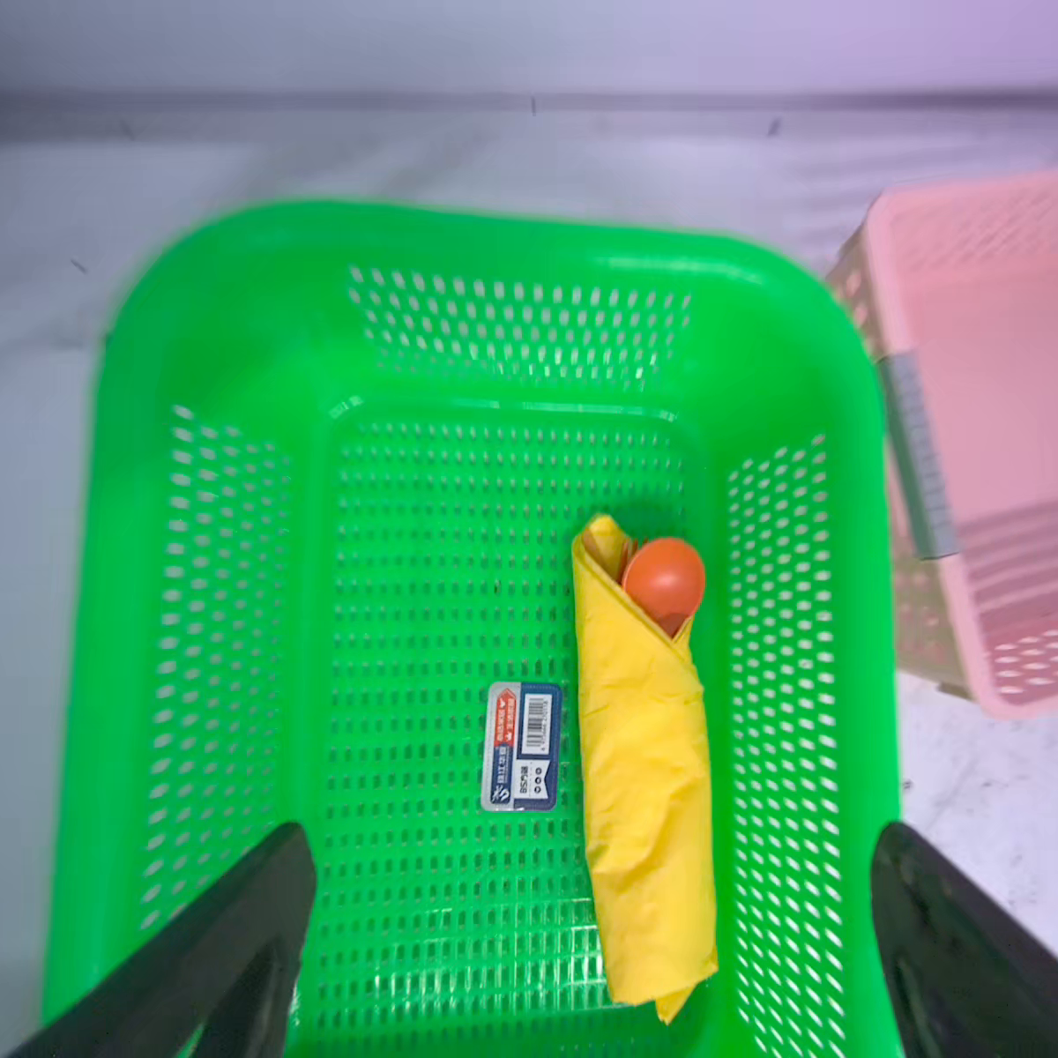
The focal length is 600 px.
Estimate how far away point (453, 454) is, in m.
0.290
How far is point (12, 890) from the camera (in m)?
0.251
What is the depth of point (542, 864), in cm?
27.7
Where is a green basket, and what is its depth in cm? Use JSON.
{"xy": [387, 391], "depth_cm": 28.3}
